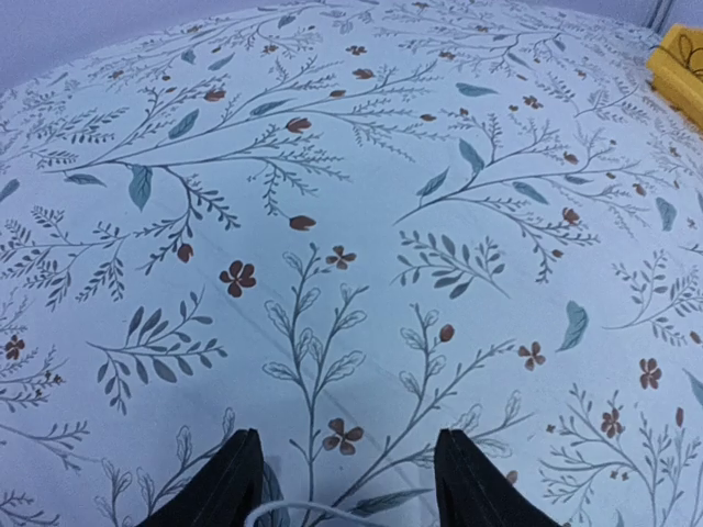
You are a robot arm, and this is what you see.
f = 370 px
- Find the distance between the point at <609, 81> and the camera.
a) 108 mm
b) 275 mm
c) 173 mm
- b
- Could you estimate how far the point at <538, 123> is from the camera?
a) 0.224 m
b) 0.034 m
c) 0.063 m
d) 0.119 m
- a
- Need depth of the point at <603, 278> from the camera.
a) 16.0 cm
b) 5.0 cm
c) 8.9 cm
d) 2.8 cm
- a
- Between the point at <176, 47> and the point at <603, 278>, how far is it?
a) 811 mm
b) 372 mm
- b
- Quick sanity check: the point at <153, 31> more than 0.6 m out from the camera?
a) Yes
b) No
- b
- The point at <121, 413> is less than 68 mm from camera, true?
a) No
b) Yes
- a
